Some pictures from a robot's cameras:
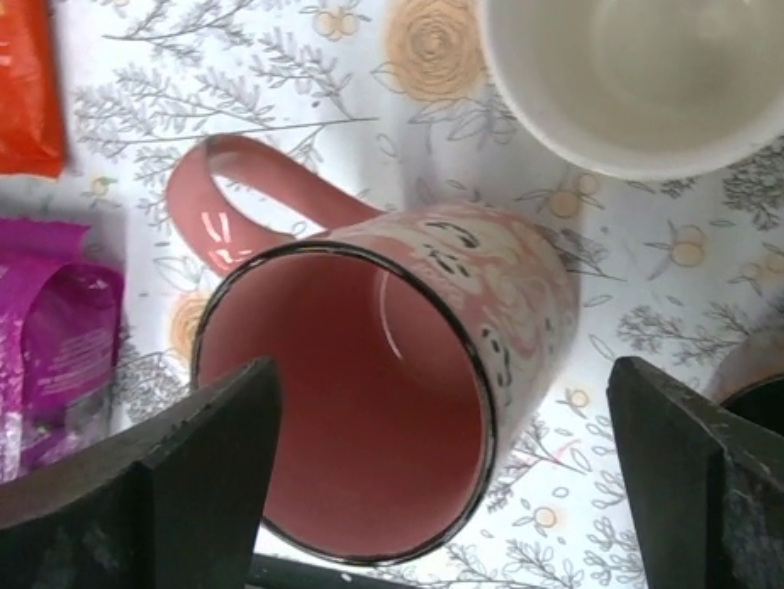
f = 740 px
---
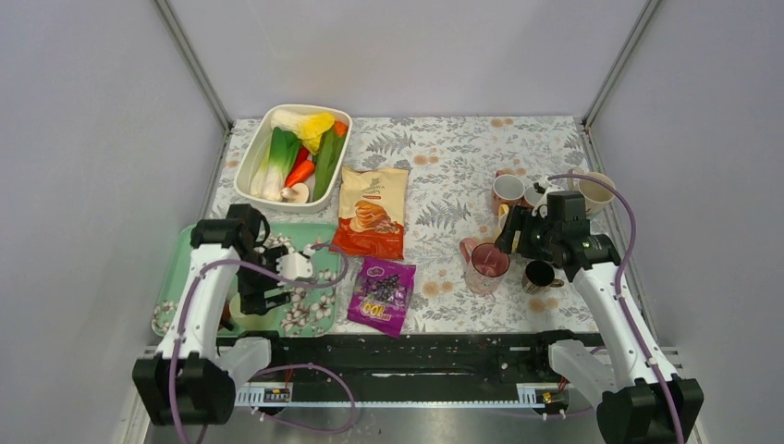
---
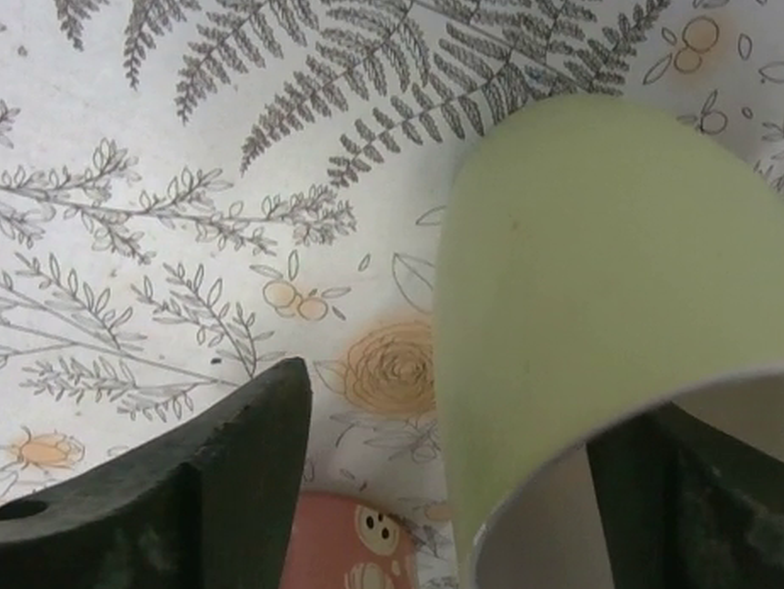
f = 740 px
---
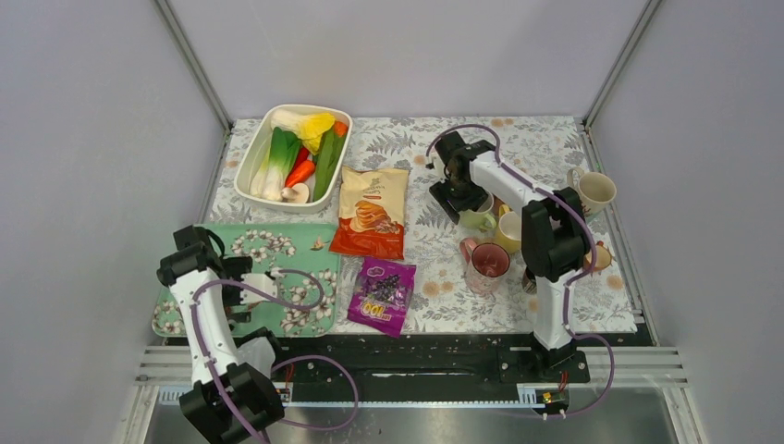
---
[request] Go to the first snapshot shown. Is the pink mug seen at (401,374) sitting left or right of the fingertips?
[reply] Left.
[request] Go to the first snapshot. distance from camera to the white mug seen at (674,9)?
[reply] 24.5 centimeters.
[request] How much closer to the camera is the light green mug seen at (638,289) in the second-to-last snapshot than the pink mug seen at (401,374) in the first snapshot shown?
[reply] 18.4 centimeters.
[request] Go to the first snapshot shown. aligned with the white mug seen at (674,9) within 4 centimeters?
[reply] No.
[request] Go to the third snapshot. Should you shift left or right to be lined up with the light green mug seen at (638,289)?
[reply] Right.
